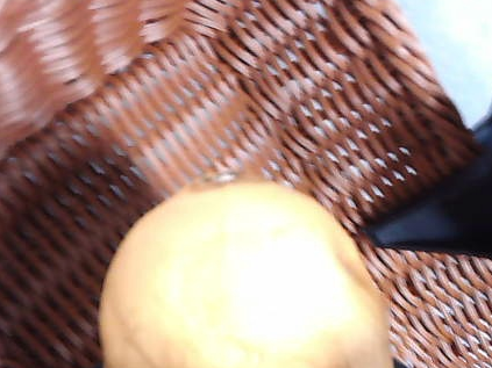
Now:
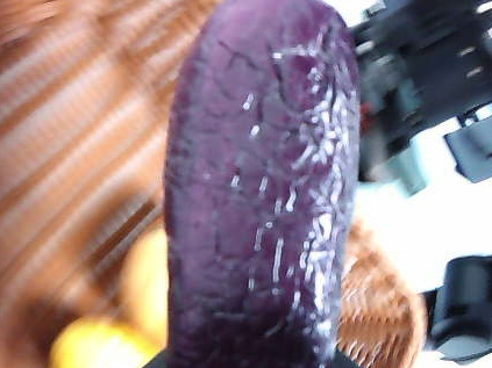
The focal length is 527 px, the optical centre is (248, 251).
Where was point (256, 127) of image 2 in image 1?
moved
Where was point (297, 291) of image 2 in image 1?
moved
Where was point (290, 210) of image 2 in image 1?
moved
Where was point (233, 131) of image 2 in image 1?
moved
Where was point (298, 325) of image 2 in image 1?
moved
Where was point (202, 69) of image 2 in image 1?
moved
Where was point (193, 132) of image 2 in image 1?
moved
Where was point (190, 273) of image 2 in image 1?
moved
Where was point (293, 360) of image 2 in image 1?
moved
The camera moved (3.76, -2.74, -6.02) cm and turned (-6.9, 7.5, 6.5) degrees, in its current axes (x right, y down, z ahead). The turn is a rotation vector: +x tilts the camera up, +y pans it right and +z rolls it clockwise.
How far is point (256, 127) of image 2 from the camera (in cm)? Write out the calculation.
Same point in image 1: it moved, so can't triangulate
Depth ~ 8.5 cm
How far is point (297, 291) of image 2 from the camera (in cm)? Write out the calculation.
Same point in image 1: it moved, so can't triangulate
Depth ~ 9.3 cm
